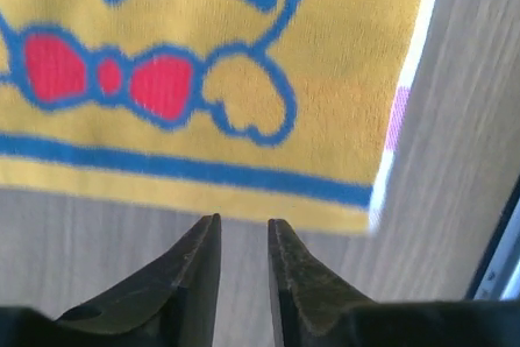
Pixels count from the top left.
<question>Along the tool's pointing axis, how far past the tip is the towel at column 202, row 51, in metres?</question>
<answer>0.081 m.</answer>
<question>lateral delta fingertips to the towel at column 202, row 51
Give it in metres.</question>
<answer>Left: 0.019 m.</answer>
